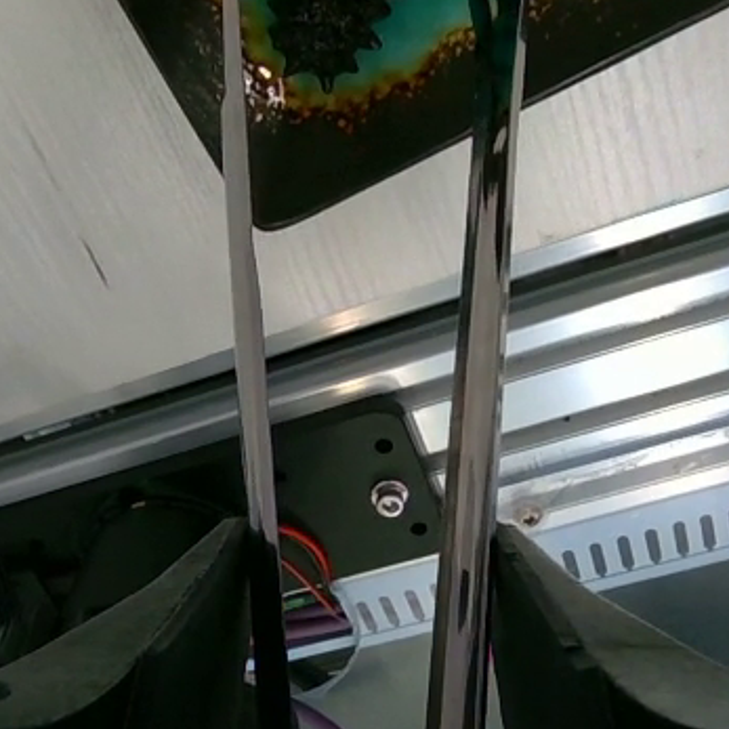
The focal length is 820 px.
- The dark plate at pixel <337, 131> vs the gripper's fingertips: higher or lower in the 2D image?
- Higher
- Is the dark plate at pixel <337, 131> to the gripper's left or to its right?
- Left
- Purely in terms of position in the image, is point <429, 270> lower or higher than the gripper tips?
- Higher
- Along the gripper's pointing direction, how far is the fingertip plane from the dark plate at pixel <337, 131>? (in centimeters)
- 11.7 centimeters
